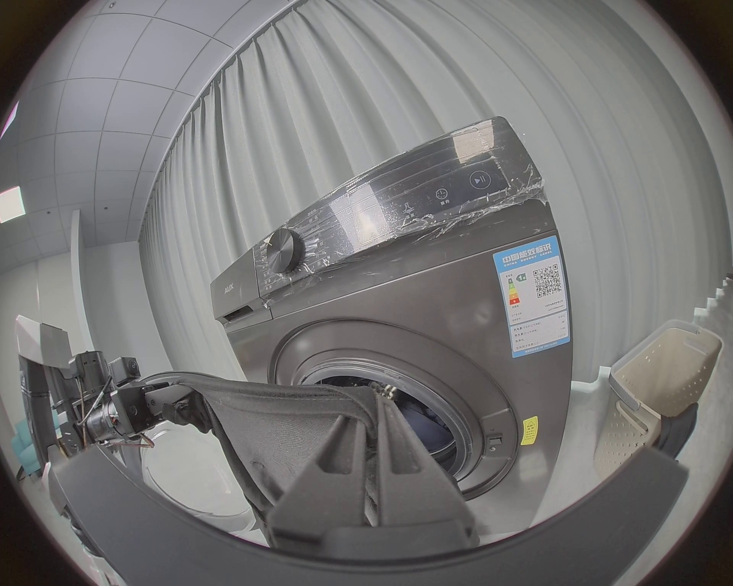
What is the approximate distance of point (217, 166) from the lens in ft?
3.343

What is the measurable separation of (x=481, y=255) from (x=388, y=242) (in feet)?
0.294

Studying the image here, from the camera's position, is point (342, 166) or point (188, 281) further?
point (188, 281)

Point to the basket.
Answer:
(664, 382)

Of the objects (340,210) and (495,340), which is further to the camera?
(340,210)

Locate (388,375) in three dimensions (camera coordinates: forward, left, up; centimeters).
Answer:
(24.3, -2.7, -10.7)

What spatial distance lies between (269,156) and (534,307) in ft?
4.139

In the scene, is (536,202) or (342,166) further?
(342,166)

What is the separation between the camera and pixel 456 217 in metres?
0.160

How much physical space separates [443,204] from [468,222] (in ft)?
0.090

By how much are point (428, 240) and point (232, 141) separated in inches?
60.96

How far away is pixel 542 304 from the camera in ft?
0.496

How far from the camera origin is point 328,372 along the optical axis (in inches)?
11.15

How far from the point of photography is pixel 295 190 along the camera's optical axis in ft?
2.750

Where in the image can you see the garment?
(283, 435)

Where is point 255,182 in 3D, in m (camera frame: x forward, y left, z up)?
(0.922, 0.619, 0.610)

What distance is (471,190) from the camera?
15.1cm

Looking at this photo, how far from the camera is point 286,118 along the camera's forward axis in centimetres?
80.5

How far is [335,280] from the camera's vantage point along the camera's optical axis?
0.231 m
